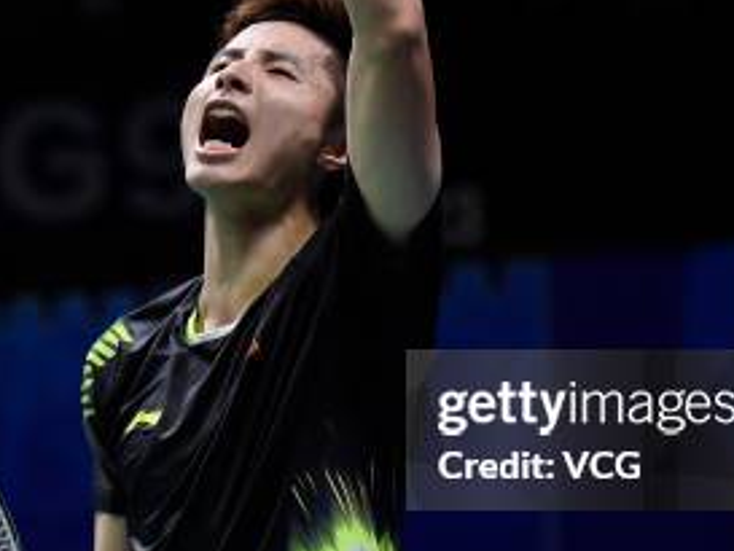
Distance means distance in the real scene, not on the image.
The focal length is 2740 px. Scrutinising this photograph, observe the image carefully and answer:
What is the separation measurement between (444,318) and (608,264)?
24.6 inches

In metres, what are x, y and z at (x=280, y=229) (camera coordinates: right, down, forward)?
(-0.08, -0.04, 2.67)

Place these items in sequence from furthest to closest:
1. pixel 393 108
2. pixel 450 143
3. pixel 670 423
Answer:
pixel 450 143 > pixel 670 423 > pixel 393 108

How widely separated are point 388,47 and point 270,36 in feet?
1.08

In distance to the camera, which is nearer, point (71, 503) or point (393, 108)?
point (393, 108)

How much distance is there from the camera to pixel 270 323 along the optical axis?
2543mm

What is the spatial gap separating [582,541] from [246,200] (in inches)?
264

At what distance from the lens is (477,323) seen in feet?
30.8

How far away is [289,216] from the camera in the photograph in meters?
2.67

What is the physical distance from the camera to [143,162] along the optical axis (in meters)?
10.5

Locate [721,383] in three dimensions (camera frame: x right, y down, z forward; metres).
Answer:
(1.14, 0.34, 8.86)

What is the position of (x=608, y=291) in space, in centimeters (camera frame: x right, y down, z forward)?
(81, 5, 924)

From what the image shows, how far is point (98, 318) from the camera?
32.4ft

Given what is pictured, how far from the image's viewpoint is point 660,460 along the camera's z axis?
8719 mm

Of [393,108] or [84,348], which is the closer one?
[393,108]

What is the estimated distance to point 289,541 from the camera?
2449mm

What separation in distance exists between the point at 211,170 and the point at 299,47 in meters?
0.18

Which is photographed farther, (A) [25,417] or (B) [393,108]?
(A) [25,417]

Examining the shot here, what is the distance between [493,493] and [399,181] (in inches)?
254

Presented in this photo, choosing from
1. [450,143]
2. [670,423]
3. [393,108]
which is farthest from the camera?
[450,143]

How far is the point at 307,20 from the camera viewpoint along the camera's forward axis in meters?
2.74

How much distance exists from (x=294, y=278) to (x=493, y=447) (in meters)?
5.89

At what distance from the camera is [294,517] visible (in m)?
2.45
